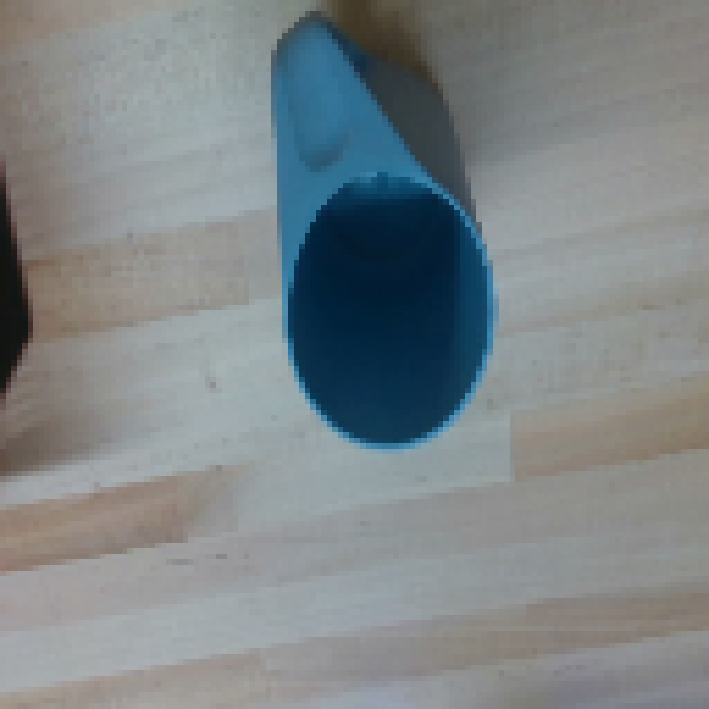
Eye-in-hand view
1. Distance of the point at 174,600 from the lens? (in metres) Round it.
0.42 metres
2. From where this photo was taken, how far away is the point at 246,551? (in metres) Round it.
0.40 metres
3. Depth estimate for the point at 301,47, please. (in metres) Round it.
0.28 metres
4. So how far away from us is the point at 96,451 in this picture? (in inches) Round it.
15 inches
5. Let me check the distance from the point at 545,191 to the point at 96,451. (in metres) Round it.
0.26 metres
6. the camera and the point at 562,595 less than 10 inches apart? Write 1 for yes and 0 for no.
0
